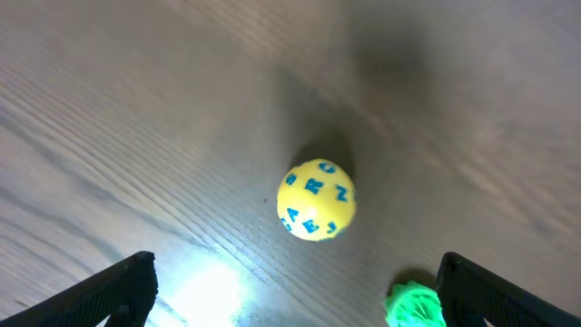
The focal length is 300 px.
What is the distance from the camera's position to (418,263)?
0.279 m

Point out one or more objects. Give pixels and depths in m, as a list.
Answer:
- yellow ball (317, 199): 0.218 m
- green ball (417, 304): 0.250 m

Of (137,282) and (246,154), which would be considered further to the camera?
(246,154)

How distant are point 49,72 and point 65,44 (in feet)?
0.106

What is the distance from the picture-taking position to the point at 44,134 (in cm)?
28.1

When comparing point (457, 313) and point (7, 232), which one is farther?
point (7, 232)

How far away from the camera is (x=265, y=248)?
0.276 meters

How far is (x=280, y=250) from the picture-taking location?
0.277 meters

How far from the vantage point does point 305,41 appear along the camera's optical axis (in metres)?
0.297

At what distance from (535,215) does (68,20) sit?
1.647 ft

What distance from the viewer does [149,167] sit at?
28.1 cm

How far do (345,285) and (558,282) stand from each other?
206mm

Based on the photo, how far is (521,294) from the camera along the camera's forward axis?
6.6 cm

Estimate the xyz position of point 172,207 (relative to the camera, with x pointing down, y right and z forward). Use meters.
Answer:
(0.041, -0.113, 0.278)

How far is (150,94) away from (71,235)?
0.151 m

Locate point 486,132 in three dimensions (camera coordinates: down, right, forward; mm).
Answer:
(-32, 194, 293)

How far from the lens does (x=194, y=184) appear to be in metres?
0.280
